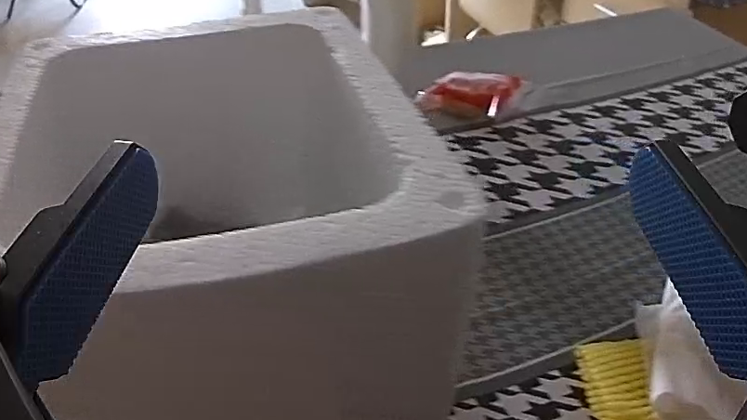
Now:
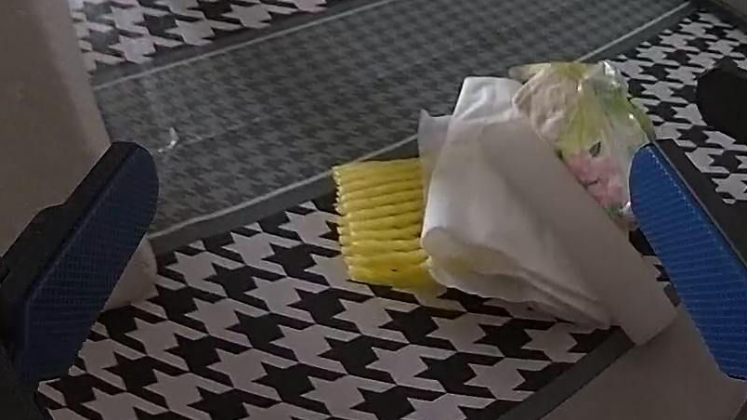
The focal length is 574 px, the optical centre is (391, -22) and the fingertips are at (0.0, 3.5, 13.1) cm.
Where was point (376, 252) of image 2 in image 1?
[619, 409]
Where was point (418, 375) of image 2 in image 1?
out of view
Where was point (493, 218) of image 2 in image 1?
[695, 385]
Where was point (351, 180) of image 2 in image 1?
[596, 357]
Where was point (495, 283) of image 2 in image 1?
out of view
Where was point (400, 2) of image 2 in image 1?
[613, 204]
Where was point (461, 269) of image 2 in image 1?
[673, 419]
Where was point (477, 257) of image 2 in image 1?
[684, 411]
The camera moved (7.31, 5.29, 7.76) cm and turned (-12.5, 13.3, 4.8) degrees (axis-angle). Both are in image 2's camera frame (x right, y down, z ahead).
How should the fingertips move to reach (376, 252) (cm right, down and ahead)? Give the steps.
Match in image 1: (619, 409)
Lens distortion: too large to triangulate
Depth ≈ 17.4 cm
Right of the camera ≈ -0.5 cm
Down from the camera ≈ 9.0 cm
From the fingertips = (right, down, depth) - fingertips = (-0.5, 9.0, 17.4) - (0.0, 3.5, 13.1) = (-0.5, 5.5, 4.3) cm
If I closed now, would that point be between the fingertips? no
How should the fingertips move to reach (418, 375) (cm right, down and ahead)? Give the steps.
Match in image 1: out of view, so can't triangulate
Depth ≈ 15.8 cm
Right of the camera ≈ 0.9 cm
Down from the camera ≈ 13.3 cm
From the fingertips = (right, down, depth) - fingertips = (0.9, 13.3, 15.8) - (0.0, 3.5, 13.1) = (0.9, 9.8, 2.7) cm
If I closed now, would that point be between the fingertips? no
